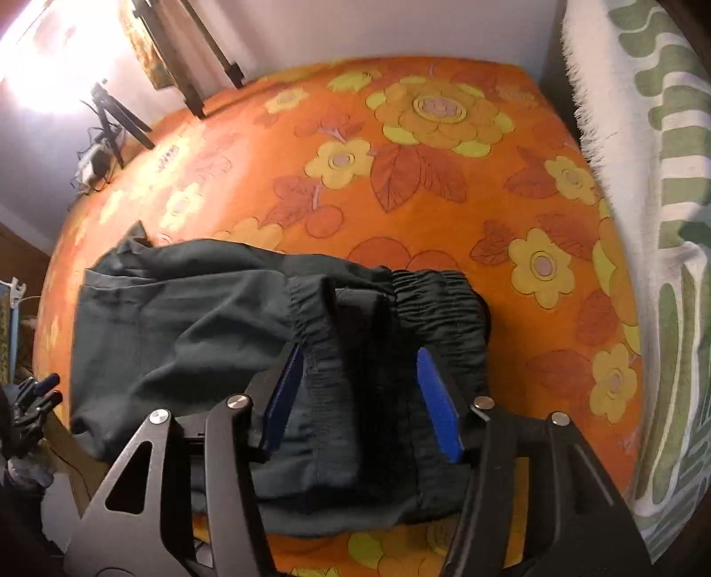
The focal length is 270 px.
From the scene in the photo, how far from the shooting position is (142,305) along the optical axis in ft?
0.62

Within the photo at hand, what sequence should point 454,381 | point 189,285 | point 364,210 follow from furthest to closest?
1. point 364,210
2. point 189,285
3. point 454,381

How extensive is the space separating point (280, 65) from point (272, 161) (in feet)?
0.85

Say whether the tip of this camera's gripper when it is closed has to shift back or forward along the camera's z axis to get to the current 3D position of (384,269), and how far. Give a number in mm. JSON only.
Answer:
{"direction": "forward", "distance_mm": 29}

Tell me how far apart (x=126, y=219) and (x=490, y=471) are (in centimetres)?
46.2

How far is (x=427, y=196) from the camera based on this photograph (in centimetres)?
21.3

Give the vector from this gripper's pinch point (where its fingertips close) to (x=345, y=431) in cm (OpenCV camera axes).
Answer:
(-0.7, 3.4, -1.6)

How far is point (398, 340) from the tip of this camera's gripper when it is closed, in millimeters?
22

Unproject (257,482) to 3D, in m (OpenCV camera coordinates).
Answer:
(-0.056, 0.114, 0.115)

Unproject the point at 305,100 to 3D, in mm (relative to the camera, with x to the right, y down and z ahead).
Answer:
(-69, -236, 301)

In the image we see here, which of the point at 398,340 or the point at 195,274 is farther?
the point at 195,274

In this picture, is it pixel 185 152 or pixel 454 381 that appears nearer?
pixel 454 381

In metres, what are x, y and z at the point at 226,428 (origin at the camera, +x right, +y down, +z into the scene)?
(-0.035, 0.040, 0.059)

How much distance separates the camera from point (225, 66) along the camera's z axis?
1.035ft

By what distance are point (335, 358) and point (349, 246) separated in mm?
103

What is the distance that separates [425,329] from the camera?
0.14 m

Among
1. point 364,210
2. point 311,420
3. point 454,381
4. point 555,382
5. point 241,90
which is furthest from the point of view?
point 241,90

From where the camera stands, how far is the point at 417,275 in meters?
0.15

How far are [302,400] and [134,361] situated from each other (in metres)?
0.18

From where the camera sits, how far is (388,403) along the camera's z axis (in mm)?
128

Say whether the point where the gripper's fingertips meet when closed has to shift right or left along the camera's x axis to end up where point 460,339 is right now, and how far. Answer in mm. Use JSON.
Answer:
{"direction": "right", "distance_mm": 52}

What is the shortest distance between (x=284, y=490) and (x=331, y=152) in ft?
0.90

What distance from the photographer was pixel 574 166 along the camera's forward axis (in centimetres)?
20.2

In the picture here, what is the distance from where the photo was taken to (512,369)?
6.12 inches

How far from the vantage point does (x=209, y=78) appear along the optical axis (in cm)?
34.7

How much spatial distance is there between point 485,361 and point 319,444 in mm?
93

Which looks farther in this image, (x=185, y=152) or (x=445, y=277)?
(x=185, y=152)
